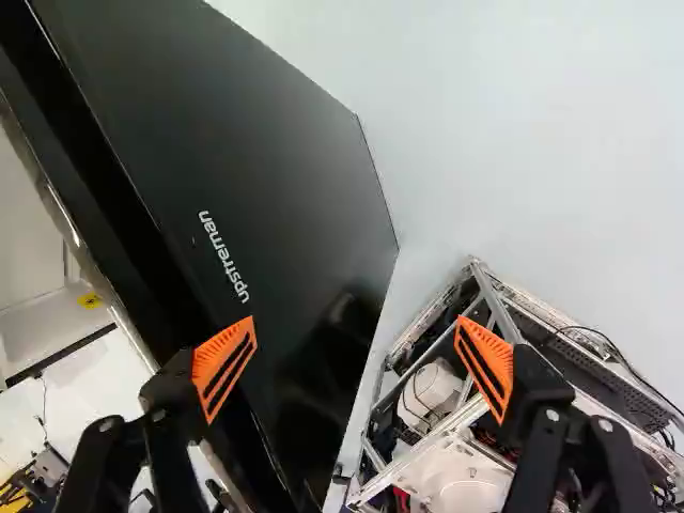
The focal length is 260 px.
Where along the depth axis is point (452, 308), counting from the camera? The range from the camera to point (452, 308) is 833 millimeters.
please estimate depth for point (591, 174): The scene depth at point (591, 174) is 696 millimeters.
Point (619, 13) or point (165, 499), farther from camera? In terms of distance to the camera, between point (619, 13) and point (165, 499) the larger belongs to point (619, 13).
